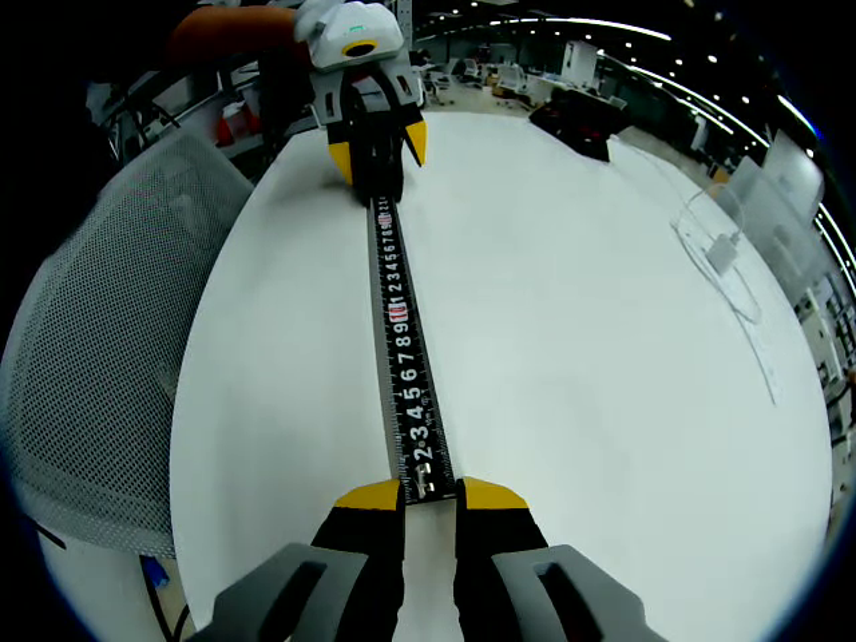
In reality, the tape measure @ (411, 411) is 2.7 cm wide.
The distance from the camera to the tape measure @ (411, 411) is 13.3 cm.
